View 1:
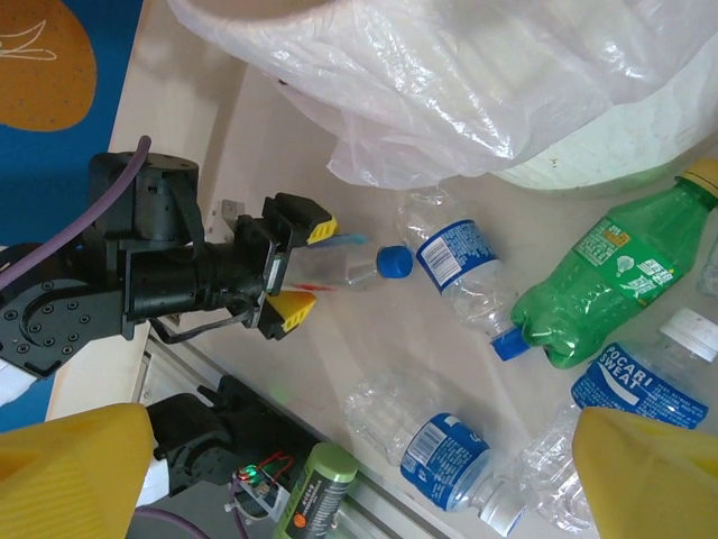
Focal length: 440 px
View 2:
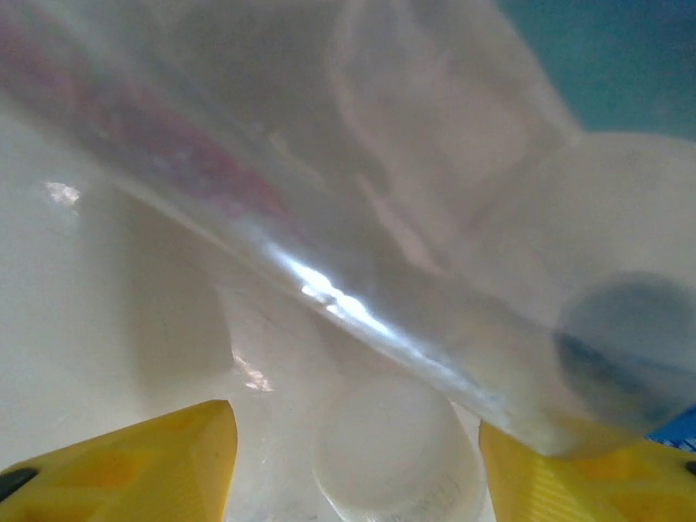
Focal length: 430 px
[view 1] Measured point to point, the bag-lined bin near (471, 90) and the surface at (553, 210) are 26.9 centimeters apart.
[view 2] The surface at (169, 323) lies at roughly 9.2 centimeters from the camera.
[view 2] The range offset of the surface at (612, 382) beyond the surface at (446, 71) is 4.1 centimeters.
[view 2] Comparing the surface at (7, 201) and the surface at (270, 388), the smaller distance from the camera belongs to the surface at (7, 201).
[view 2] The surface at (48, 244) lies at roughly 7.9 centimeters from the camera.
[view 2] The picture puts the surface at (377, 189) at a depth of 9.1 centimeters.
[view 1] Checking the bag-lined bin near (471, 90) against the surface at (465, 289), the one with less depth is the bag-lined bin near (471, 90).
